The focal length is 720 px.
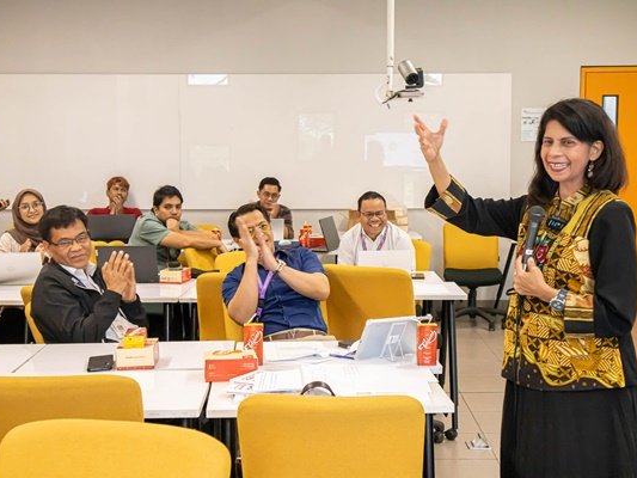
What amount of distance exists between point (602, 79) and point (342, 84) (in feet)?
8.53

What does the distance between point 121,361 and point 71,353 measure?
352 mm

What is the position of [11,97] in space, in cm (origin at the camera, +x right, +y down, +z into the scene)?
(-305, -141, 716)

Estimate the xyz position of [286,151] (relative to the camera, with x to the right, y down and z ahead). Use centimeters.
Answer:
(-32, -88, 722)

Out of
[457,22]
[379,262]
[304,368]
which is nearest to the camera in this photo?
[304,368]

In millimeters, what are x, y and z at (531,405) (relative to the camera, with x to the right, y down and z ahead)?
(608, 477, 2042)

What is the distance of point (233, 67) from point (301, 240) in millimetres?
2070

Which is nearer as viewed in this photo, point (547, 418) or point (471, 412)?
point (547, 418)

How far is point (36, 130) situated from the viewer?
720 centimetres

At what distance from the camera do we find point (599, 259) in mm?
1901

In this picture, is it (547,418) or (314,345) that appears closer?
(547,418)

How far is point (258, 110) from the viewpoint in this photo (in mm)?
7187

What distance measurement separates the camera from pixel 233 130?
284 inches

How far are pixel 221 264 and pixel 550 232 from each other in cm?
277

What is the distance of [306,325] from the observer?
3.42 metres

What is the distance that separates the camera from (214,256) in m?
5.62

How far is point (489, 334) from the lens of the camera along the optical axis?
20.6 feet

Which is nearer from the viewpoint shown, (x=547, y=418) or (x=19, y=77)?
(x=547, y=418)

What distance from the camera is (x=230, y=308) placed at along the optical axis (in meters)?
3.31

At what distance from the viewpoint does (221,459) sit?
4.86ft

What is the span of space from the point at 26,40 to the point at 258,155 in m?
2.56

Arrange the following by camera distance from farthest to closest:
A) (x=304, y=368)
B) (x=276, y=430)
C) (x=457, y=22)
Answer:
(x=457, y=22)
(x=304, y=368)
(x=276, y=430)

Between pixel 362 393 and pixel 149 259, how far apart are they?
2489 millimetres
